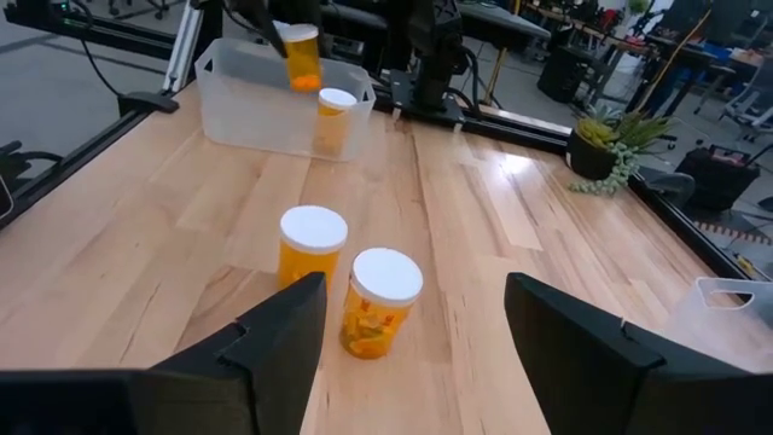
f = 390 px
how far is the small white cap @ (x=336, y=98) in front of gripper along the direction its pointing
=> 14.6 in
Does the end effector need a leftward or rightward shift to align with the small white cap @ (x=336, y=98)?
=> left
